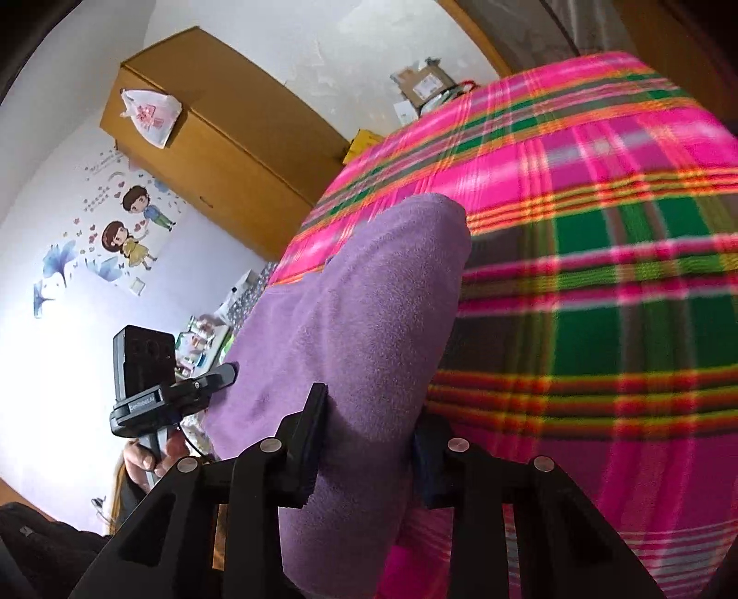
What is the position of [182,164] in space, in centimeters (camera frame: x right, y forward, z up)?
(-94.7, 106.3, 77.7)

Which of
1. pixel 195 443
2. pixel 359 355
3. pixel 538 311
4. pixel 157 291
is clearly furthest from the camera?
pixel 157 291

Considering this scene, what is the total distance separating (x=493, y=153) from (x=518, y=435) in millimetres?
277

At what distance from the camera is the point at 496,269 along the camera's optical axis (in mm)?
177

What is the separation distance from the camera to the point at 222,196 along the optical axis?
1241 millimetres

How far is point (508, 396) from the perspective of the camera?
0.129 meters

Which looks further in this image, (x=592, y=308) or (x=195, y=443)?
(x=195, y=443)

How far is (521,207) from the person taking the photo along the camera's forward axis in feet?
0.610

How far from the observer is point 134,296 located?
51.81 inches

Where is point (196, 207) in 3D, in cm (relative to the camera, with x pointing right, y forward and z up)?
(-113.0, 152.0, 71.7)

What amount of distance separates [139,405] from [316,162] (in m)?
1.431

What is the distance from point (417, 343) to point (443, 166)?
29.3 centimetres

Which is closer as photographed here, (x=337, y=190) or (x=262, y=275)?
(x=337, y=190)

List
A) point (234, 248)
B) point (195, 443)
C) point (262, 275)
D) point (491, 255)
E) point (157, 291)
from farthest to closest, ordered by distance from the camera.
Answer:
1. point (234, 248)
2. point (157, 291)
3. point (195, 443)
4. point (262, 275)
5. point (491, 255)

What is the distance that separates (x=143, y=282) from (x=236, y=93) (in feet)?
4.054

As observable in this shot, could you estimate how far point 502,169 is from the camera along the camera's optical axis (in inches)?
8.84

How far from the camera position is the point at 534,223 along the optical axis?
0.170m

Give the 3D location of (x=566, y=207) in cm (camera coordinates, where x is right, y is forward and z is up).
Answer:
(14.0, 15.4, 7.7)

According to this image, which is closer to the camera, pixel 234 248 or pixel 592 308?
pixel 592 308

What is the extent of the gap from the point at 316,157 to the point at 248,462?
1539 mm

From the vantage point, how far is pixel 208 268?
1.666m

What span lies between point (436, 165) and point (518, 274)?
0.235m

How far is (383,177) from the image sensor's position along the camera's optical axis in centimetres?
43.2
